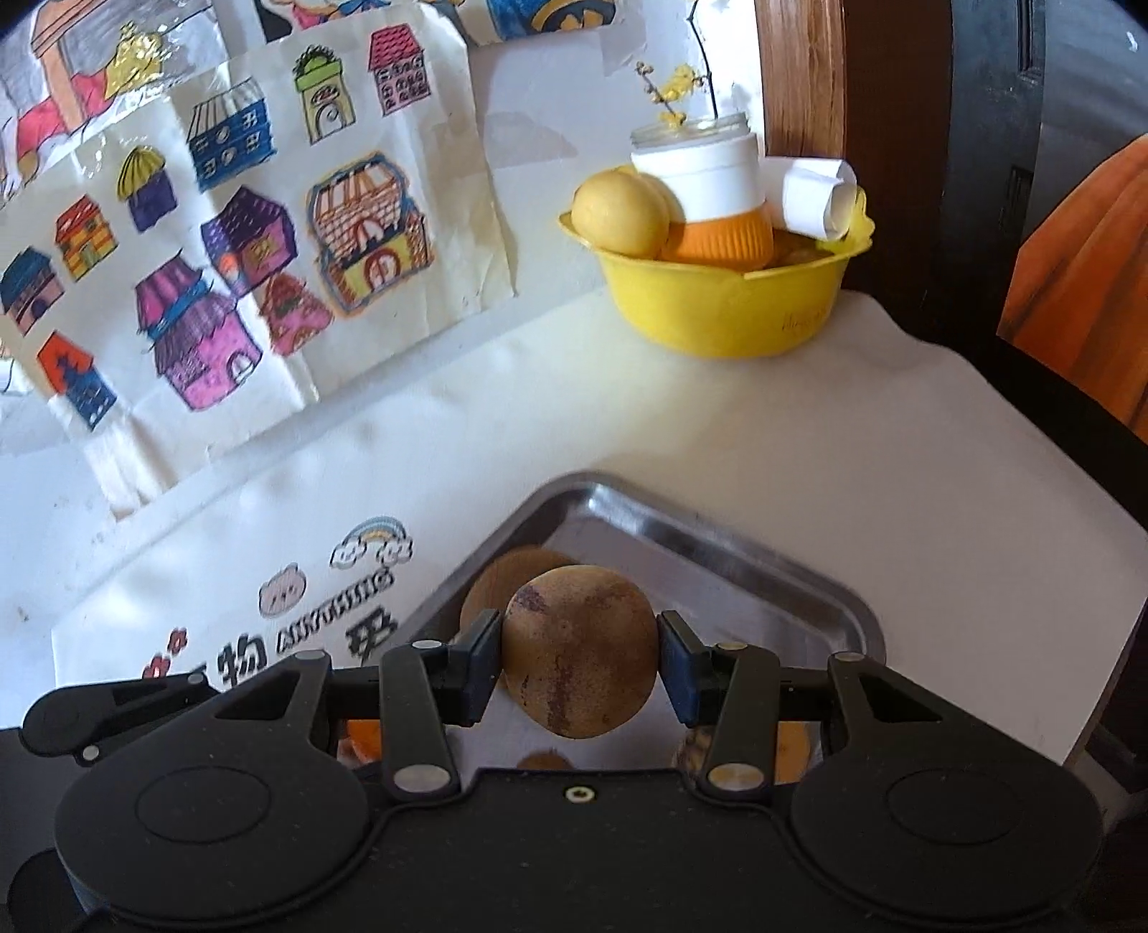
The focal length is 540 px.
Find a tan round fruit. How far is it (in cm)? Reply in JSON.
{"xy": [580, 633], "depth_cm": 12.2}
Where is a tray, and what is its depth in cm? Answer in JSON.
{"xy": [727, 584], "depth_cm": 26.2}
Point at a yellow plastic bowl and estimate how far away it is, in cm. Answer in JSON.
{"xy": [691, 309], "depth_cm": 31.5}
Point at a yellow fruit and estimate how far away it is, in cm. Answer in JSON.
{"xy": [619, 212], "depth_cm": 28.1}
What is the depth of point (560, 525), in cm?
30.4
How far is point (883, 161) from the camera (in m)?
0.345
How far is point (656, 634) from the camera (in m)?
0.129
